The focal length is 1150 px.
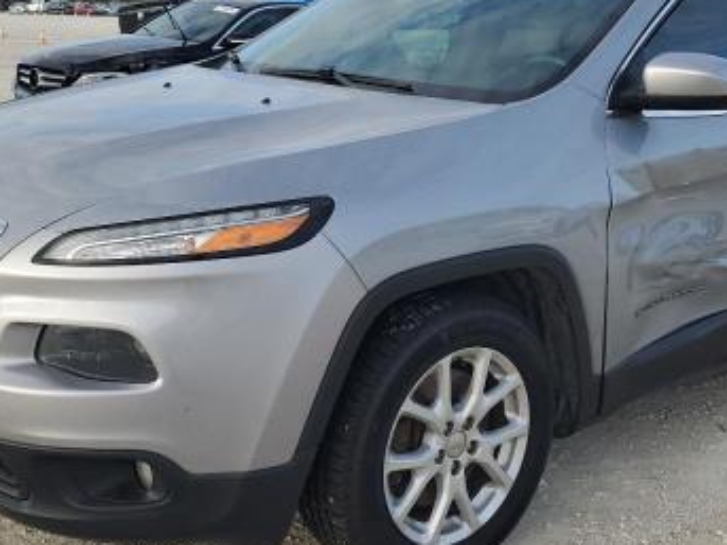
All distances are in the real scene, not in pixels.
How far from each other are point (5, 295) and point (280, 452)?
2.30ft

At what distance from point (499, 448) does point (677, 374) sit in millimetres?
812

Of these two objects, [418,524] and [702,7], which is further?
[702,7]

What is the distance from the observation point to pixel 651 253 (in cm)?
335

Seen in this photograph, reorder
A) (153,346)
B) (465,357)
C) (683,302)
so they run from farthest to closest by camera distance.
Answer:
(683,302) → (465,357) → (153,346)

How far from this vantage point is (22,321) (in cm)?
257

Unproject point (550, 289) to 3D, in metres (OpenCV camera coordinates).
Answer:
(0.52, 0.05, 3.15)

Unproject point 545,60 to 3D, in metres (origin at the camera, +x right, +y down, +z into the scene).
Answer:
(0.53, -0.62, 3.34)

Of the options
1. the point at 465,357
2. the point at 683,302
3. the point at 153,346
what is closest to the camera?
the point at 153,346

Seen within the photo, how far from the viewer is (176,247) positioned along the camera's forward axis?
254cm

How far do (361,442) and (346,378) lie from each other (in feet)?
0.51

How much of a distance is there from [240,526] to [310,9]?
2.38m

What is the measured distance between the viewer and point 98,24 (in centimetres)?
5770

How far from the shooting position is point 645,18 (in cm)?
343

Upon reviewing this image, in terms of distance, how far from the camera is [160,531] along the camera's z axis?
8.71 feet

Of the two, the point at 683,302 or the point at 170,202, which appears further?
the point at 683,302

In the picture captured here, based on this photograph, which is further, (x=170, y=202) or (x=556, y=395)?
(x=556, y=395)

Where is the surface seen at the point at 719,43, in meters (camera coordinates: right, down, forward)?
(1.15, -0.74, 3.66)

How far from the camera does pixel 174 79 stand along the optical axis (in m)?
3.84

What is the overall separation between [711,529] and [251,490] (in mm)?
1552

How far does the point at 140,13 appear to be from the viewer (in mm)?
15299

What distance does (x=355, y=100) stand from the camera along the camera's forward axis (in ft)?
10.7

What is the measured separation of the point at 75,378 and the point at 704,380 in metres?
2.94
